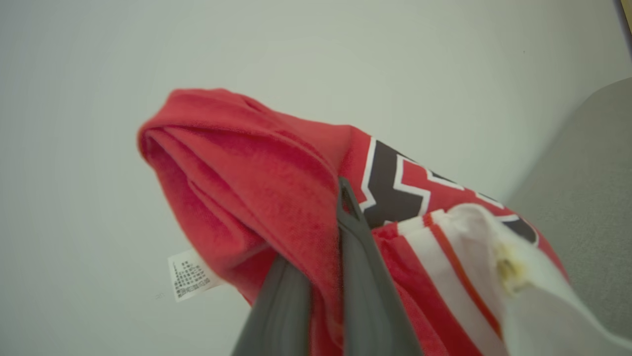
the point at <343, 39>-the point at <495, 74> closer to camera = the point at <343, 39>
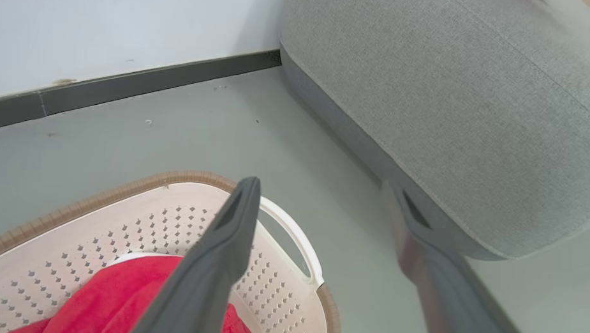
the basket near <48, 219>-the point at <558, 240> closer to camera = the basket near <48, 219>
